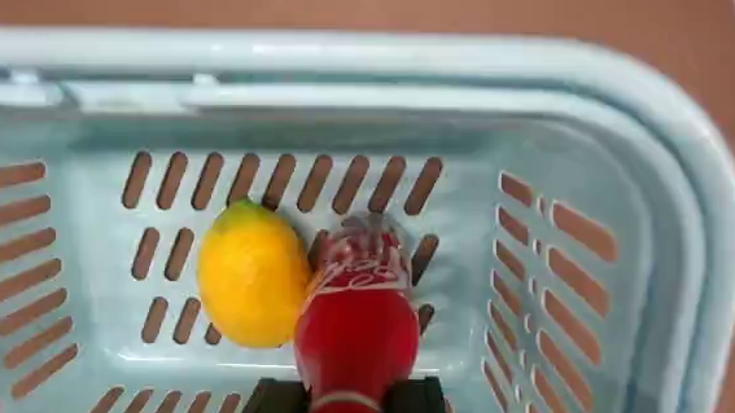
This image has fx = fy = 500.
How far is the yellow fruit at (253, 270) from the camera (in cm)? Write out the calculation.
Real size: about 7.5 cm
Endpoints: (229, 340), (274, 213)
Size in the image = sqrt((274 - 229)^2 + (340 - 213)^2) = 135 px
Depth = focal length * real size / size in the image = 500 * 7.5 / 135 = 27.8 cm
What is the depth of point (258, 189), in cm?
30.5
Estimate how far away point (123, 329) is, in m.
0.335
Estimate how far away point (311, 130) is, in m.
0.293
